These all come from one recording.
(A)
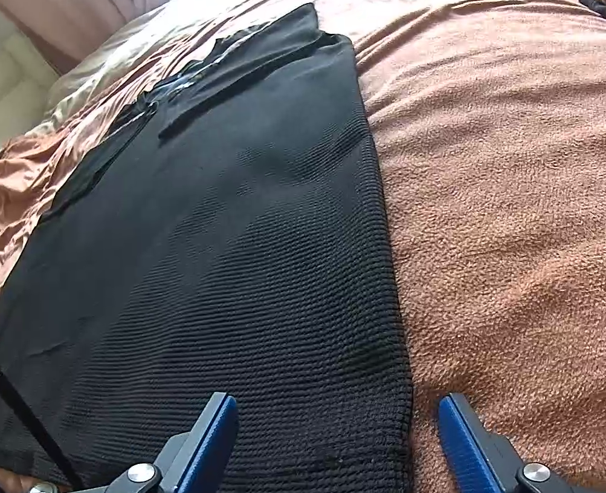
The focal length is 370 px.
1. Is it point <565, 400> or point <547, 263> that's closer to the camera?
point <565, 400>
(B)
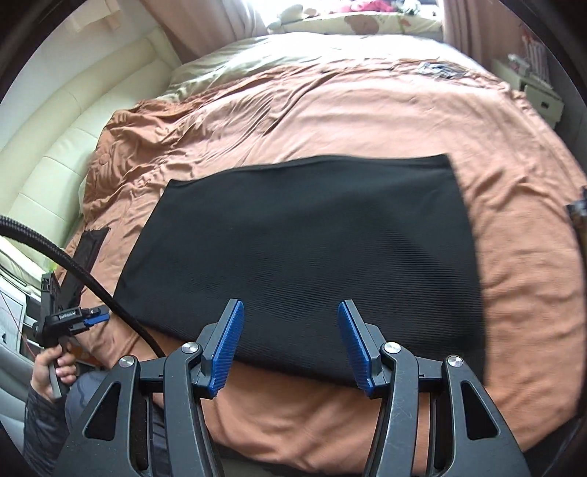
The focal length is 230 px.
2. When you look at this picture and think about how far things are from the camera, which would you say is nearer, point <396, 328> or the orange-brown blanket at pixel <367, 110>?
point <396, 328>
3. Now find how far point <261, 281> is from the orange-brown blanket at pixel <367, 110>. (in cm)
38.7 cm
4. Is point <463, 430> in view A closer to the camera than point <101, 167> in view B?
yes
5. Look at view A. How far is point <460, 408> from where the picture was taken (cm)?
10.0 cm
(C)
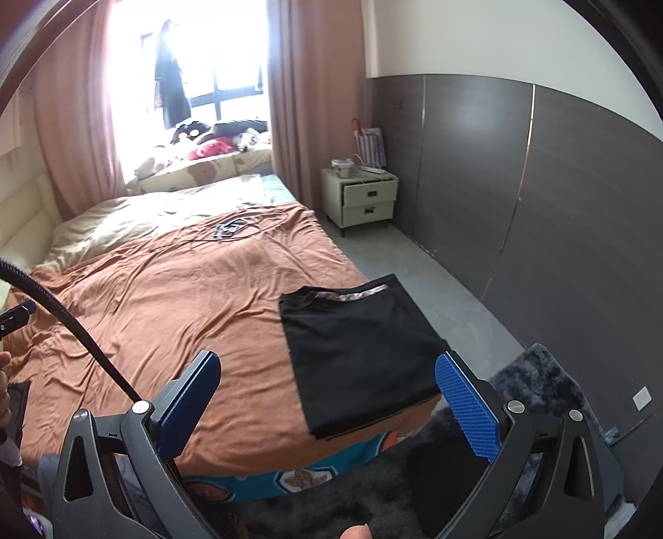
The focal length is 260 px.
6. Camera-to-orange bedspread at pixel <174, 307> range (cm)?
66.2 cm
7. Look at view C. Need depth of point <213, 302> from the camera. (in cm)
68.1 cm
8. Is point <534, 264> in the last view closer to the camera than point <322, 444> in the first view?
no
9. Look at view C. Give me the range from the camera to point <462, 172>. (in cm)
118.7 cm
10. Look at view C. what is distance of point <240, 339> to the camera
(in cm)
58.3 cm
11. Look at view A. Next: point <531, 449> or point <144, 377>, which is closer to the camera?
point <531, 449>
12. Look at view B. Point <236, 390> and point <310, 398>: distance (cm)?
9.4 cm
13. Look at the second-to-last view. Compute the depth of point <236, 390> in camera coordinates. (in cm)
23.9 cm
